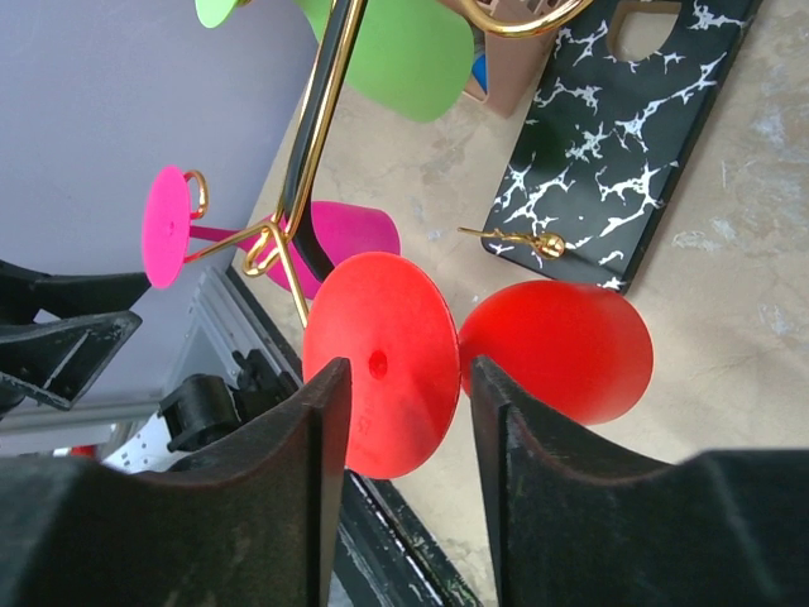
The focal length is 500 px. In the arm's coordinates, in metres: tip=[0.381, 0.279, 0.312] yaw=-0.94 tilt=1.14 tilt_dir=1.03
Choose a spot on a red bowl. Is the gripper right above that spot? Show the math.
Red bowl: pixel (563, 347)
Going straight down, the gripper lands at: (419, 362)
Error right in the image ≈ 0.008 m
Error up in the image ≈ 0.005 m
Image right, in the arm's axes = (cos(yaw), sin(yaw)) = (cos(-0.94), sin(-0.94)) = (0.590, -0.808)
Image up, in the arm's axes = (-sin(yaw), cos(yaw)) = (0.808, 0.590)
Move = error right · image right + error up · image up = 0.008 · (0.590, -0.808) + 0.005 · (0.808, 0.590) = (0.009, -0.004) m
New position = tip + move = (0.381, 0.279) + (0.009, -0.004) = (0.390, 0.275) m
Distance to move = √(0.009² + (-0.004)²) = 0.010 m
Lined up (within 0.02 m)? 0.010 < 0.02, so yes
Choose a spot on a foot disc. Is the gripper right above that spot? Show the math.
Foot disc: pixel (379, 367)
Going straight down, the gripper lands at: (419, 362)
Error right in the image ≈ -0.020 m
Error up in the image ≈ -0.002 m
Image right, in the arm's axes = (cos(yaw), sin(yaw)) = (cos(-0.94), sin(-0.94)) = (0.590, -0.808)
Image up, in the arm's axes = (-sin(yaw), cos(yaw)) = (0.808, 0.590)
Move = error right · image right + error up · image up = -0.020 · (0.590, -0.808) + (-0.002) · (0.808, 0.590) = (-0.013, 0.015) m
New position = tip + move = (0.381, 0.279) + (-0.013, 0.015) = (0.368, 0.294) m
Distance to move = √((-0.013)² + 0.015²) = 0.01985 m
Lined up (within 0.02 m)? 0.01985 < 0.02, so yes
